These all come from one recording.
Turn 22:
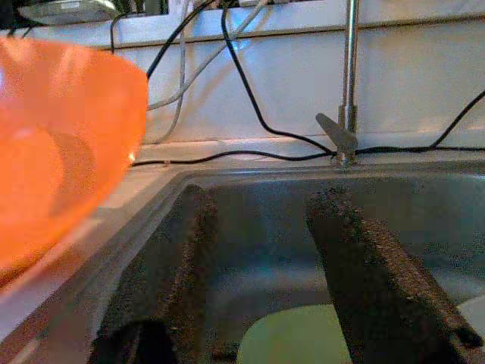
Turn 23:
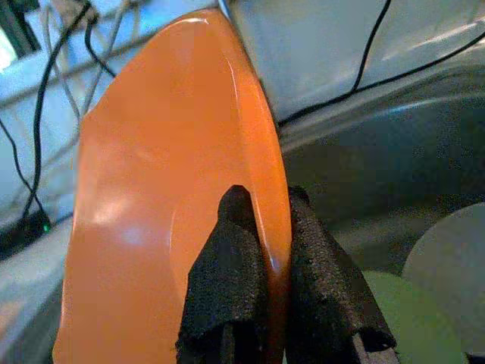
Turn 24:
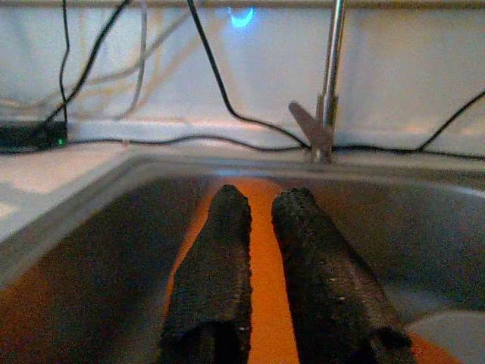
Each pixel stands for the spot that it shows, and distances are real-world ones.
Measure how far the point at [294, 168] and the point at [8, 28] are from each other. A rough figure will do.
479 millimeters

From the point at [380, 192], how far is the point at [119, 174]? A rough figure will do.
326 millimeters

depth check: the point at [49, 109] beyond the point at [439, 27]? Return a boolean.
True

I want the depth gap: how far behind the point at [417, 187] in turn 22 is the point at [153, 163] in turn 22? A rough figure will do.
98 millimeters

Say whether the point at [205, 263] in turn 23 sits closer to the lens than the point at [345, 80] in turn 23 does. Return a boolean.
True

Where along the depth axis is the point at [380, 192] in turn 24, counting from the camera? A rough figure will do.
381 millimeters

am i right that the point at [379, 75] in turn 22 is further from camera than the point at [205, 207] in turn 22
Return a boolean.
True

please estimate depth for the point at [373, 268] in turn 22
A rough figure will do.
66 millimeters

